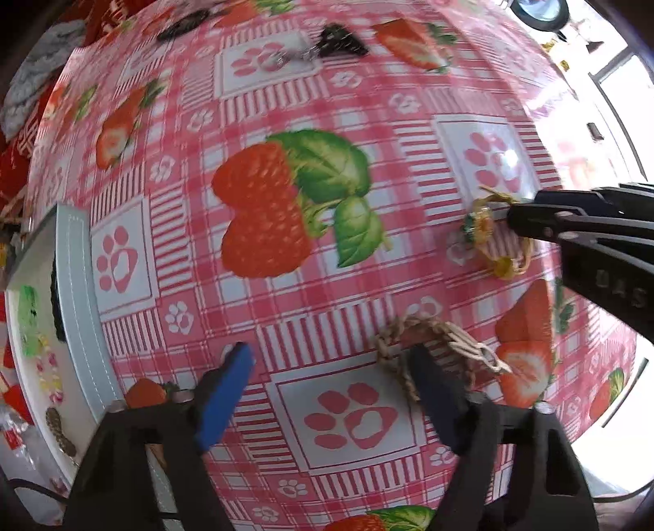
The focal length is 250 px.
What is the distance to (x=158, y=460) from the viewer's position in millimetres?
117

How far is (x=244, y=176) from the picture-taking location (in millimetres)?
124

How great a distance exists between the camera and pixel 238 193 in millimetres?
123

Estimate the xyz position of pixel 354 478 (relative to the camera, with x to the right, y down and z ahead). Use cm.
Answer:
(1.5, 12.2, 11.8)

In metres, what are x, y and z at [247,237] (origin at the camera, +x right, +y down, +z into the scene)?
(-0.042, -0.021, 0.122)

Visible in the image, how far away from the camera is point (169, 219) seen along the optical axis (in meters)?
0.123

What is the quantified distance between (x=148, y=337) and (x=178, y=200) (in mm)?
84

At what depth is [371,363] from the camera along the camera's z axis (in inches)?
4.74

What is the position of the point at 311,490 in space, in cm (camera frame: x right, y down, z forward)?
(-1.2, 13.4, 11.8)

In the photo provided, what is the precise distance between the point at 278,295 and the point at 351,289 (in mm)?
35

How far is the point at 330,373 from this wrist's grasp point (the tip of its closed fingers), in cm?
1.6

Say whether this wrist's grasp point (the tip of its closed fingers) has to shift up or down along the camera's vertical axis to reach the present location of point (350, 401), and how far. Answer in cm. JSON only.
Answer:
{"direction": "down", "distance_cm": 2.9}

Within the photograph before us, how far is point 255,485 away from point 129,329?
0.130 m

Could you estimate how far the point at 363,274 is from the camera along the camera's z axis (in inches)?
4.76

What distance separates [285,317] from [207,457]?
0.115 metres

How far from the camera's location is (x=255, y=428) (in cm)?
12.0

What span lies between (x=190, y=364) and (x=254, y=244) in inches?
3.05

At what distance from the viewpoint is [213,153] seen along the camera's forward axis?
0.409 feet

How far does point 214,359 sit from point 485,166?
0.632ft

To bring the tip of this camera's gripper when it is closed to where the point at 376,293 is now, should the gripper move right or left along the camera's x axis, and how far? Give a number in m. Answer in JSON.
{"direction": "right", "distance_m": 0.023}

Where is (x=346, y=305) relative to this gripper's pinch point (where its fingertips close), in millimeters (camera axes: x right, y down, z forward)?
(8, -22, -10)

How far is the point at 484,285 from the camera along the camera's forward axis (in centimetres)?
12.0
